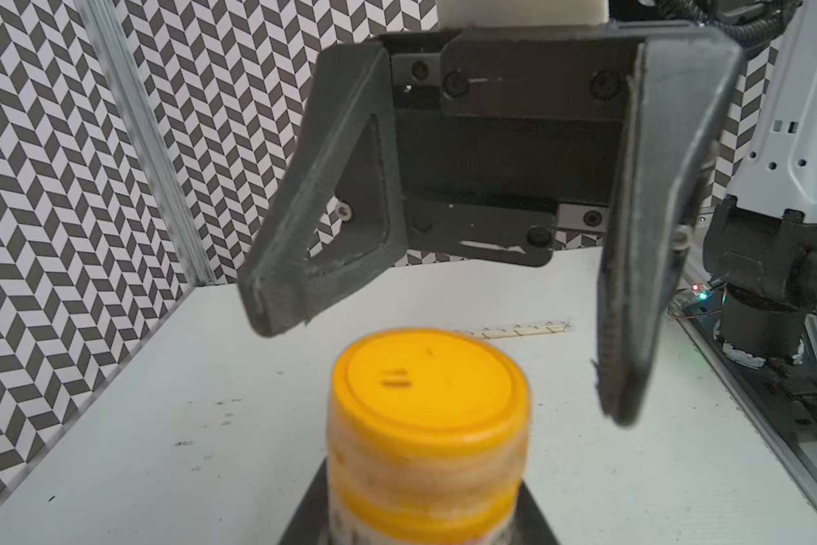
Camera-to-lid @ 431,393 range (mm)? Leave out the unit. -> 66
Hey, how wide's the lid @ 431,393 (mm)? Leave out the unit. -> 30
